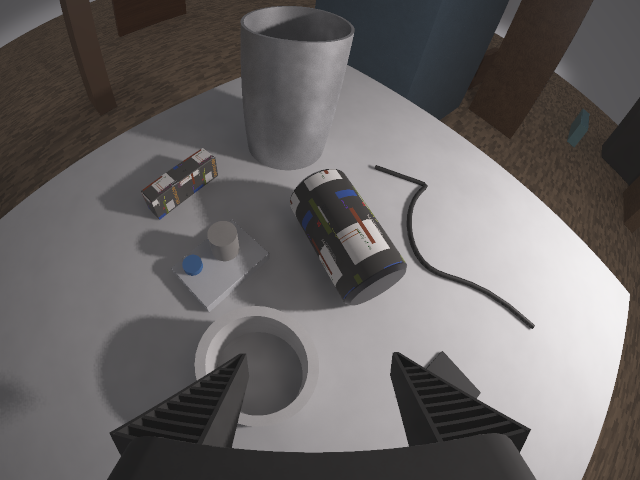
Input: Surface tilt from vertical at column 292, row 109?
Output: About 2°.
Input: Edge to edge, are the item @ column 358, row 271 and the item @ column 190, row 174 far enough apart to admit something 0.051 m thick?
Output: Yes.
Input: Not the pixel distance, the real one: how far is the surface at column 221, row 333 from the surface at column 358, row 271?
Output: About 0.120 m.
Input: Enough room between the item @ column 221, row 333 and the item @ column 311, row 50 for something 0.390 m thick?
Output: No.
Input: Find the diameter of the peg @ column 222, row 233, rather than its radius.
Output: About 0.028 m.
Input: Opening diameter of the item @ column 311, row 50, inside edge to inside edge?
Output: About 0.108 m.
